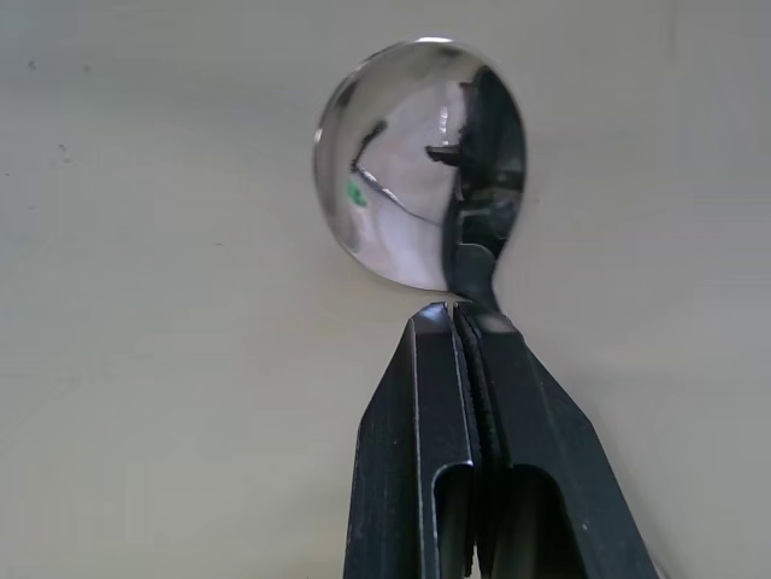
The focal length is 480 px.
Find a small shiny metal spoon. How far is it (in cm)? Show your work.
Location: (398, 139)
Edge pixels: (394, 280), (446, 40)
Size in pixels = sqrt((446 - 394)^2 + (280 - 40)^2) = 246 px
Physical size: about 4.9 cm
Depth = focal length * physical size / size in pixels = 480 * 4.9 / 246 = 9.6 cm
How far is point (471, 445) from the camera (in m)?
0.061
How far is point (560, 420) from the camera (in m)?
0.062
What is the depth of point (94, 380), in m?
0.108
